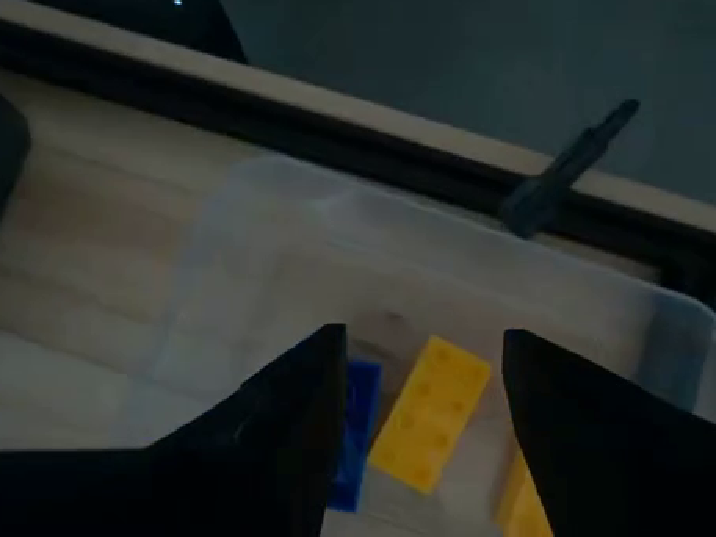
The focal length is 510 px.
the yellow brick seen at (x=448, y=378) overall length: 0.063 metres
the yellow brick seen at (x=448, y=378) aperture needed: 0.031 metres
